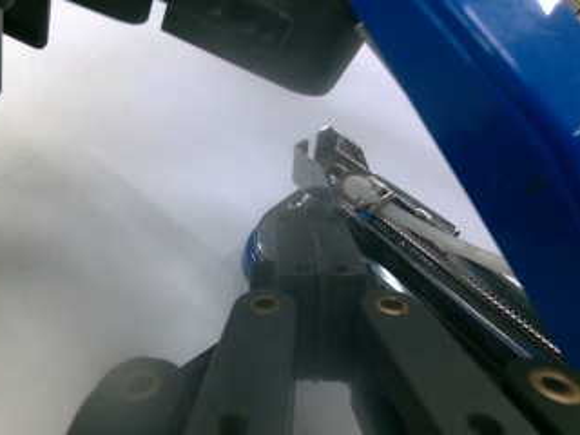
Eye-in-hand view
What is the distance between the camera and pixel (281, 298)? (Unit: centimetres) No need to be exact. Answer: 7
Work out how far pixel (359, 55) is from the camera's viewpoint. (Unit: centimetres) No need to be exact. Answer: 22
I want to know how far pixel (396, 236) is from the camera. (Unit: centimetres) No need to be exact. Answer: 9
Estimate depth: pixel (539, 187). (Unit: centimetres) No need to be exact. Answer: 7
